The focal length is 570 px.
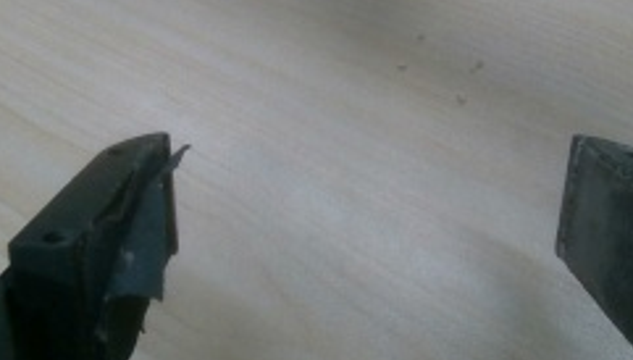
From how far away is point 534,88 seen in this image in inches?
5.52

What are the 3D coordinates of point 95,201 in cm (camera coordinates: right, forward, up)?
(-2.7, 7.1, -0.3)

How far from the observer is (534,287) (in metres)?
0.121

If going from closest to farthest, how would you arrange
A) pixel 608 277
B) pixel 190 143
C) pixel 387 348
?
pixel 608 277 → pixel 387 348 → pixel 190 143

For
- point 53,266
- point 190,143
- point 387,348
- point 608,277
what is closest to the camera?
point 53,266

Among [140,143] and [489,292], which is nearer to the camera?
[140,143]

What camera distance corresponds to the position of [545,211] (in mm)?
127

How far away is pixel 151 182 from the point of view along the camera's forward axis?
0.084 m

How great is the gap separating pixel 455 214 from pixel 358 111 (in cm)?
3.4

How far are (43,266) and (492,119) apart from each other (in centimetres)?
10.7

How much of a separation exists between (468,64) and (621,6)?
0.149 feet

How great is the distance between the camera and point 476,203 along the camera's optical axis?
12.9 centimetres

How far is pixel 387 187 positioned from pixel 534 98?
4.4 centimetres

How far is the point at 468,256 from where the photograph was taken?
0.125 m

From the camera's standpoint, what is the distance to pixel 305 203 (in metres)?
0.133

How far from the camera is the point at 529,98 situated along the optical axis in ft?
0.457

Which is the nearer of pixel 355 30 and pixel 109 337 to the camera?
pixel 109 337

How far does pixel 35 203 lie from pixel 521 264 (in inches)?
4.44

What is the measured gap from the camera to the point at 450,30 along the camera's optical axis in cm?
14.9

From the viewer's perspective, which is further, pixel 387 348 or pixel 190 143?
pixel 190 143

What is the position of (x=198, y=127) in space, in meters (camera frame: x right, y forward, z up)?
(-0.030, 0.143, 0.013)

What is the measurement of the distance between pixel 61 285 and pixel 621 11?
14.8cm

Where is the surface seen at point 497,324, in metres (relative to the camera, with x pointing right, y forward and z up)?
(0.037, 0.119, -0.029)
